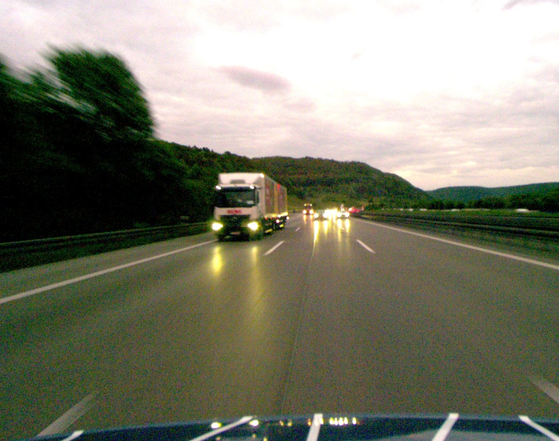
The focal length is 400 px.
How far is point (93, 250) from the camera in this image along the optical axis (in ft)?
66.7

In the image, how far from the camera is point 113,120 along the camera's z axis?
27566mm

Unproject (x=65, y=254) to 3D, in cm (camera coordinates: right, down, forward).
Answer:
(-928, 149, 1870)

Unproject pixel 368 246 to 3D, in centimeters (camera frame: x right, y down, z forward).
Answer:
(407, 116, 1768)

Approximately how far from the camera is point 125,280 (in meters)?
10.7

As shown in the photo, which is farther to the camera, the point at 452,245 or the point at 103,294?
the point at 452,245

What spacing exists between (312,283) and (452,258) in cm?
620

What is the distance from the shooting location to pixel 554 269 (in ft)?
32.6

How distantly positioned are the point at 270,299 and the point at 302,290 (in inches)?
39.7

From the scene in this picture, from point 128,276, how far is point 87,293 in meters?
2.09

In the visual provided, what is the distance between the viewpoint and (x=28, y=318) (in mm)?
7121

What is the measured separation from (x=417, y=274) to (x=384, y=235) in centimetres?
1464

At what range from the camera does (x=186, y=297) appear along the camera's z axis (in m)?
8.25

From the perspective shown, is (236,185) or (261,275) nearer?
(261,275)

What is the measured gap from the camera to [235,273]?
10973mm

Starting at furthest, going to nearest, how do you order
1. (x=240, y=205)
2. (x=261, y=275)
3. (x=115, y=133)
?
(x=115, y=133), (x=240, y=205), (x=261, y=275)

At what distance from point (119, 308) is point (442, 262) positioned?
9101mm

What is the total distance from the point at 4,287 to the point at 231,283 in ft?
17.5

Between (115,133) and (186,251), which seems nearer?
(186,251)

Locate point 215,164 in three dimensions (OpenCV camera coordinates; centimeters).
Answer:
(-864, -782, 5691)

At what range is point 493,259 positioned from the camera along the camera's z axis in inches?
477

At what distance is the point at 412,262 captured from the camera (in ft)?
39.6

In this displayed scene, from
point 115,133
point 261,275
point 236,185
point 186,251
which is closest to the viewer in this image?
point 261,275
